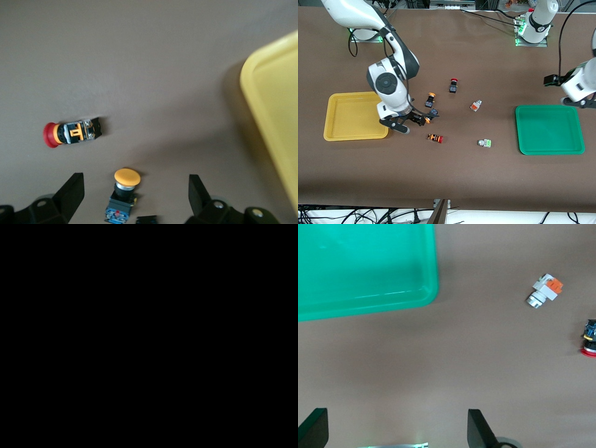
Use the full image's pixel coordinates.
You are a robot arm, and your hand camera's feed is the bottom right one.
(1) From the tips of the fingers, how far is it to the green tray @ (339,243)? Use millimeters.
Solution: Roughly 357 mm
